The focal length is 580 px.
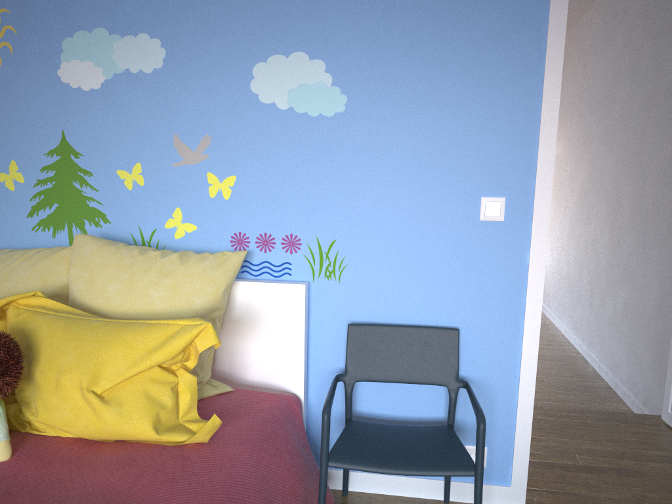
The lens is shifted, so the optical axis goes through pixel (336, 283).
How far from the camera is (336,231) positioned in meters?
2.08

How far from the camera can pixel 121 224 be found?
2.20 meters

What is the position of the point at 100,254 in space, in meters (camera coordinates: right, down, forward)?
(-0.78, -0.10, 1.92)

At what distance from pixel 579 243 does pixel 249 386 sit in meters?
4.24

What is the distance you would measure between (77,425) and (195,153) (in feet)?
3.43

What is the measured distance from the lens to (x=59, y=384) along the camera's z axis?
1.52 metres

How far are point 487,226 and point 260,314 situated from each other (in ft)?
2.80

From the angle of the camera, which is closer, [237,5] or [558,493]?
[237,5]

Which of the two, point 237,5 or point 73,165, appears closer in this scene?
point 237,5

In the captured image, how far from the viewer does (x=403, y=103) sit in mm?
1970

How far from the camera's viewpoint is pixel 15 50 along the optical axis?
215 cm

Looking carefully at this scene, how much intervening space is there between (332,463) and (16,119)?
172cm

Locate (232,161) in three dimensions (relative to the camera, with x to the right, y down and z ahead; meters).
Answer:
(-0.37, -0.44, 2.10)

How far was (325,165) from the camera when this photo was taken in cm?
205

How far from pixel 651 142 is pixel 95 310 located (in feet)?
11.7

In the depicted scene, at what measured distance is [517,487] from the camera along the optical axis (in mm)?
2124

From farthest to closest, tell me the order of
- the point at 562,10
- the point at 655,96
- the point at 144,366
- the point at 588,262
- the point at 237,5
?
the point at 588,262
the point at 655,96
the point at 237,5
the point at 562,10
the point at 144,366

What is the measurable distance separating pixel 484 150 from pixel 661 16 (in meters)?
2.69

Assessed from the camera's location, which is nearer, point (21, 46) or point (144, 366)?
point (144, 366)

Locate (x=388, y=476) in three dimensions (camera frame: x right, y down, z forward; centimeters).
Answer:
(20, 73, 219)

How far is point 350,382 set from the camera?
6.73 feet

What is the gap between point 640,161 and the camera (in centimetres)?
397

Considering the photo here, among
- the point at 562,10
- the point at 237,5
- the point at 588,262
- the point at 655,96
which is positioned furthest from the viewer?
the point at 588,262
